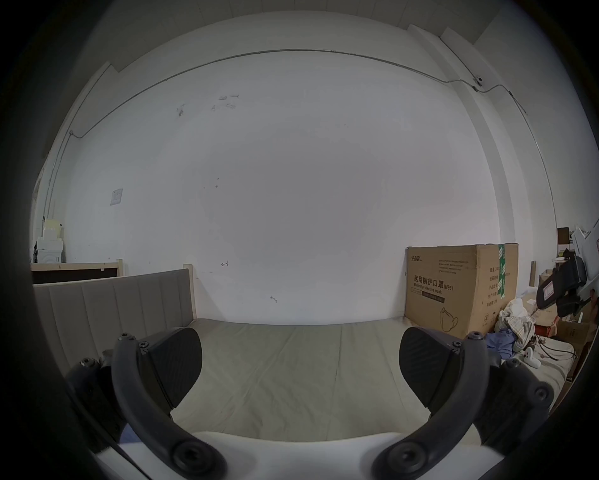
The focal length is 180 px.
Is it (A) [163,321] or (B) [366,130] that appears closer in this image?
(A) [163,321]

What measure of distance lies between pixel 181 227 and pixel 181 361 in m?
1.360

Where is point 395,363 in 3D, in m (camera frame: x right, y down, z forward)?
(0.395, 0.509, 0.554)

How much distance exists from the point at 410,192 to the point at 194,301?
1.774 meters

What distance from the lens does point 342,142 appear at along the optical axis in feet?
3.843

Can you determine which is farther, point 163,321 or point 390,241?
point 390,241

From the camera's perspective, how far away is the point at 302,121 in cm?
118.5

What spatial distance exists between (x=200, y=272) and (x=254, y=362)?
0.756 m

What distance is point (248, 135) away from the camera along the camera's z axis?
1181 mm

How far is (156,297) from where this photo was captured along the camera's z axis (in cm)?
71.2

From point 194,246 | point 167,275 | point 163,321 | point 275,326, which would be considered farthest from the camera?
point 194,246

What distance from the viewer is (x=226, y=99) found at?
121.2cm

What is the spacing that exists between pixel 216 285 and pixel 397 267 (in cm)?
124.5

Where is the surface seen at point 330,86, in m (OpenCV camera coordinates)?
(0.276, -1.374, 1.211)

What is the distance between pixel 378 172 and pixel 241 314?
1382 millimetres

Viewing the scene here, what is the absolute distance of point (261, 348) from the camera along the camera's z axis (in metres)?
0.758

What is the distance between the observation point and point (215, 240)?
3.727 ft

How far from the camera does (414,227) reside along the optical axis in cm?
113.2

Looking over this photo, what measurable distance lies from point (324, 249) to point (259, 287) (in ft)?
1.599

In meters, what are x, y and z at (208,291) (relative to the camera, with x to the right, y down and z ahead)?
(-0.636, 0.355, 1.114)

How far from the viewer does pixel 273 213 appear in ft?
3.753

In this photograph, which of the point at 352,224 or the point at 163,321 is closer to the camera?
the point at 163,321

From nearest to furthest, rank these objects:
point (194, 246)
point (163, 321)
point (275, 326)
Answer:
point (163, 321)
point (275, 326)
point (194, 246)
